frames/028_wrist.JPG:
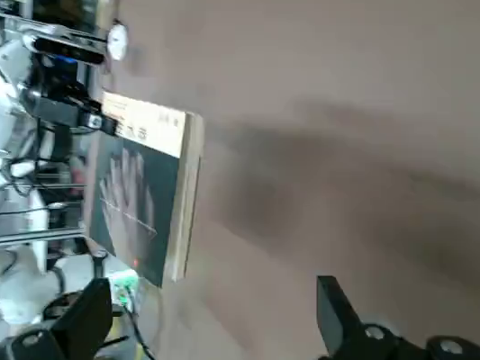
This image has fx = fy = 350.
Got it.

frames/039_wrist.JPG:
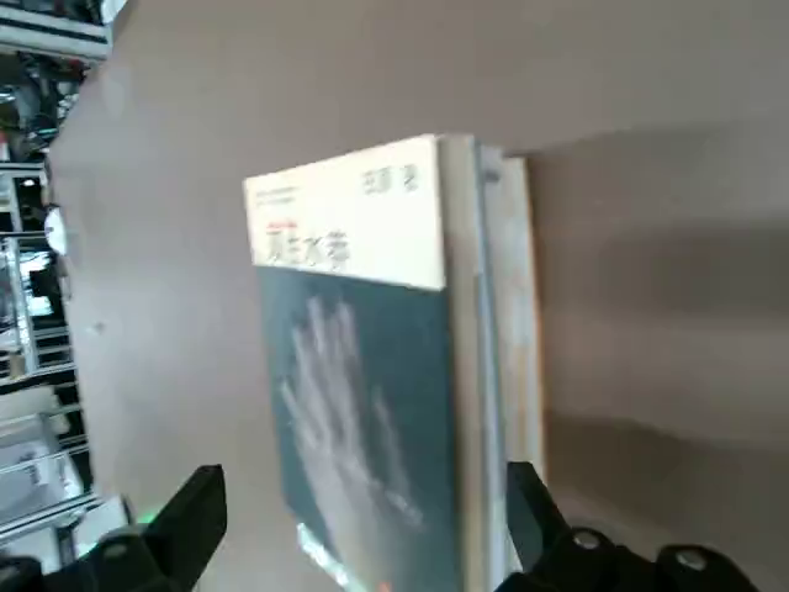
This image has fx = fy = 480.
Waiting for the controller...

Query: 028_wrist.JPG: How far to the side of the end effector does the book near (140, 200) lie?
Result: 4.4 in left
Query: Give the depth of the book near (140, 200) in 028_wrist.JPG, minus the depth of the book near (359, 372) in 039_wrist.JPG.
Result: 8.6 in
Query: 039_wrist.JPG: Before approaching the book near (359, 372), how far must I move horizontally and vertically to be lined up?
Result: 0.3 in left, then 0.6 in up
